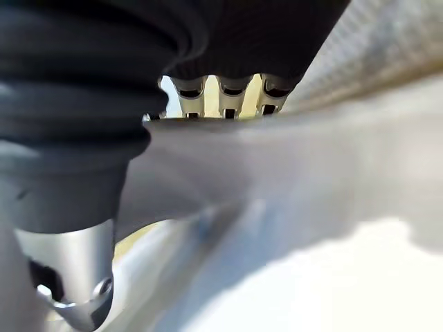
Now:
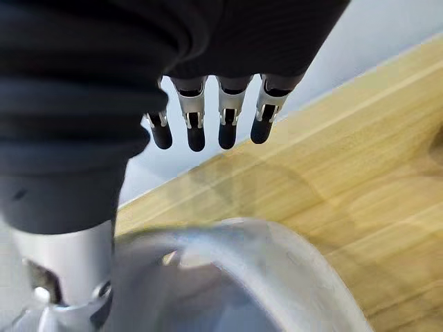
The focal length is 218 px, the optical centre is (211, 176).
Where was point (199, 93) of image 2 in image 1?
on the gripper
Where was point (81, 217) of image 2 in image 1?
on the gripper
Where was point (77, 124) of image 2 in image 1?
on the gripper
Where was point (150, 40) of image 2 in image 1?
on the gripper
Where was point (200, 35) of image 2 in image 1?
on the gripper
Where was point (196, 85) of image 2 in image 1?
on the gripper
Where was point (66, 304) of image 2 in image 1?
on the gripper
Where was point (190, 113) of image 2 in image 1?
on the gripper
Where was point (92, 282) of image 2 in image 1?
on the gripper
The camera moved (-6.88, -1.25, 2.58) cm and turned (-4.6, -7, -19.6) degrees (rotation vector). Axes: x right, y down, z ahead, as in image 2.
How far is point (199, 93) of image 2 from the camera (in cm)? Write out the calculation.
In image 1: it moves with the camera, so can't triangulate
Estimated depth ≈ 13.3 cm
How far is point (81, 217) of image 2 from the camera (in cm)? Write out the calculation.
In image 1: it moves with the camera, so can't triangulate
Estimated depth ≈ 5.9 cm
